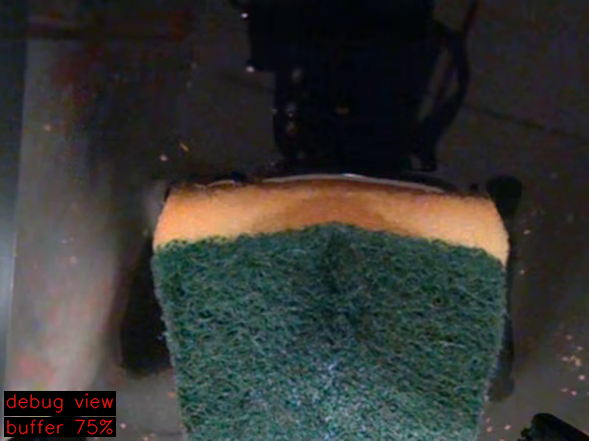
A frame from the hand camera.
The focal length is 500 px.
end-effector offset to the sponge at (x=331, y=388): 0 cm to the right, 2 cm up, 1 cm back
